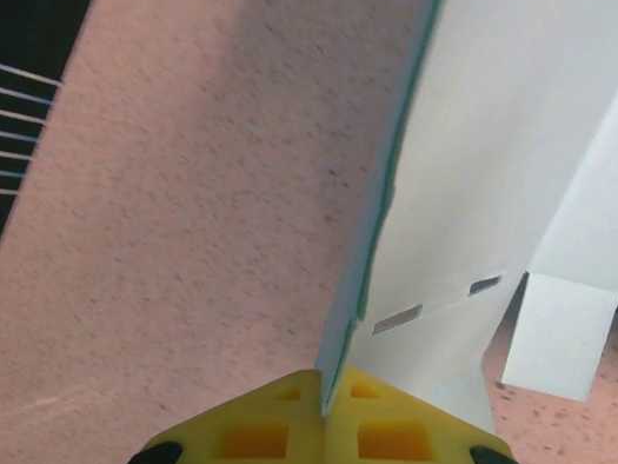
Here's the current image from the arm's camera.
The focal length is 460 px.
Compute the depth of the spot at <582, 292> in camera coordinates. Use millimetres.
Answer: 171 mm
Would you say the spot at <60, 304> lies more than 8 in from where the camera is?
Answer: yes
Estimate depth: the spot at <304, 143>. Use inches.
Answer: 10.8 in
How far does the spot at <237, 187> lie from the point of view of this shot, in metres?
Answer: 0.300 m
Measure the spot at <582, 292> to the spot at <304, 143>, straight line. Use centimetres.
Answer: 16.7 cm
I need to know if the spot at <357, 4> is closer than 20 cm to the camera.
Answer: no
